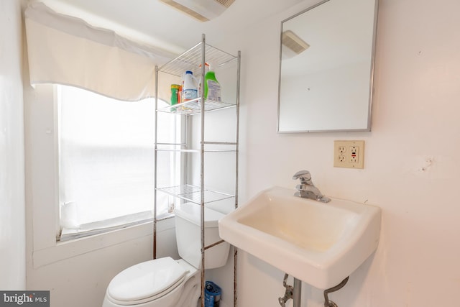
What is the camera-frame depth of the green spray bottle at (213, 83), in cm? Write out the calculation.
Edges: (210, 65), (210, 101)
True size across the line of sight ≈ 21.5 cm
Size in pixels = 101 − 65 = 36 px
Focal length ≈ 190 px
Distance = focal length × true size / size in pixels = 190 × 21.5 / 36 = 113.5 cm
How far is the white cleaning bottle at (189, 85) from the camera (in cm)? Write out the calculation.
Edges: (189, 70), (190, 100)
True size across the line of sight ≈ 19.3 cm
Size in pixels = √((190 − 189)² + (100 − 70)²) = 30 px
Distance = focal length × true size / size in pixels = 190 × 19.3 / 30 = 122.2 cm
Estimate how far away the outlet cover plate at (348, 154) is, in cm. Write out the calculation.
Edges: (333, 154), (364, 154)
True size across the line of sight ≈ 13.6 cm
Size in pixels = 364 − 333 = 31 px
Distance = focal length × true size / size in pixels = 190 × 13.6 / 31 = 83.4 cm
